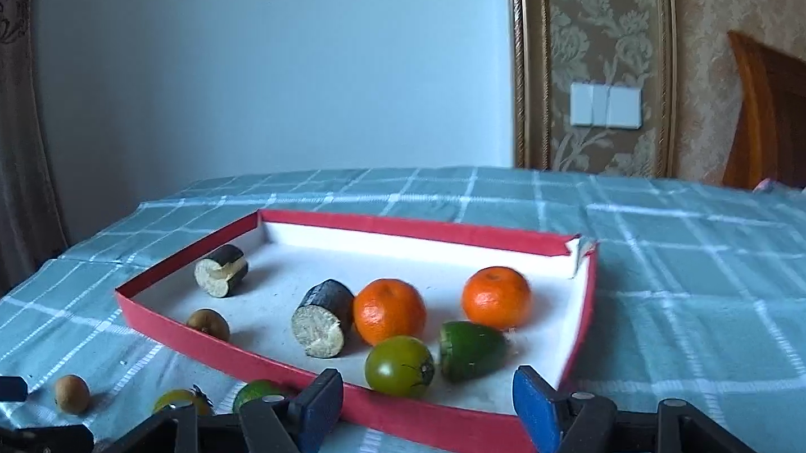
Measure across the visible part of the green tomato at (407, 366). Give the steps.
Actual size ≈ 3.5 cm
Edge pixels: (364, 366), (434, 366)
Apparent size = 434 − 364 = 70 px
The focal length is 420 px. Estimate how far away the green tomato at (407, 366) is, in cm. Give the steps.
Distance from the camera = focal length × actual size ÷ apparent size = 420 × 3.5 ÷ 70 = 21.0 cm
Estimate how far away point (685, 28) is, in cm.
77.6
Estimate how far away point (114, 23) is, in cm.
67.9
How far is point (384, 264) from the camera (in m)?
0.354
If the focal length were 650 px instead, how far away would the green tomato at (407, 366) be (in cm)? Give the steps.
Distance from the camera = focal length × actual size ÷ apparent size = 650 × 3.5 ÷ 70 = 32.5 cm
